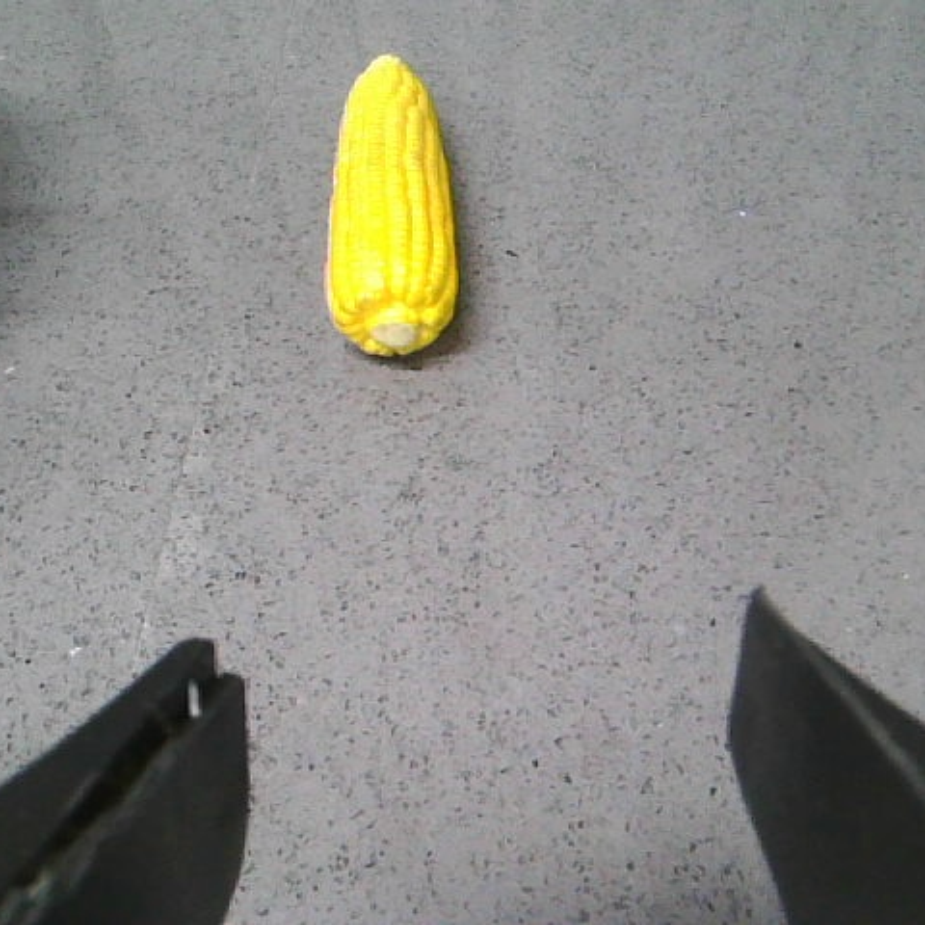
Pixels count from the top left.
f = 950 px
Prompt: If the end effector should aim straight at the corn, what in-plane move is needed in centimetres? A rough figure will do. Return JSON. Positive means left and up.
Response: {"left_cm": 3, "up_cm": 1}

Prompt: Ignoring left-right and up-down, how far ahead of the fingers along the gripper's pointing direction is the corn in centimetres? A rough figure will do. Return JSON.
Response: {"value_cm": 26}

